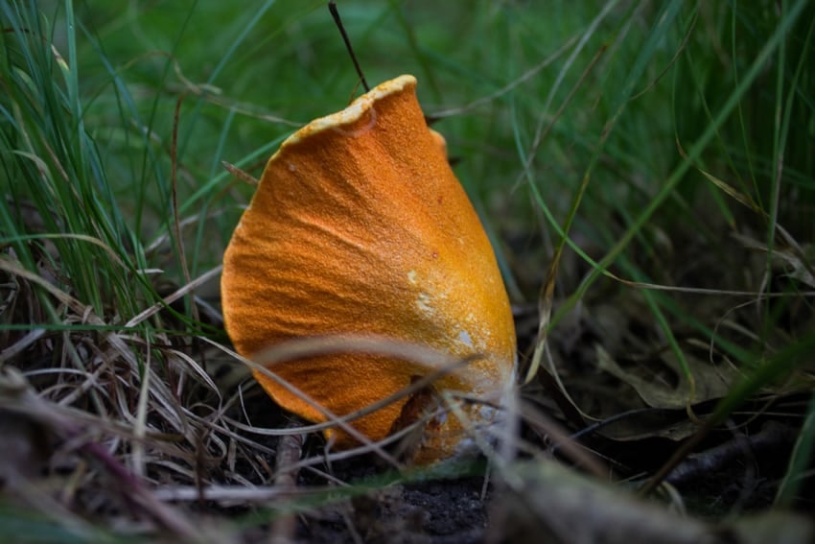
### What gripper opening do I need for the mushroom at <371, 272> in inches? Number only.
3.3

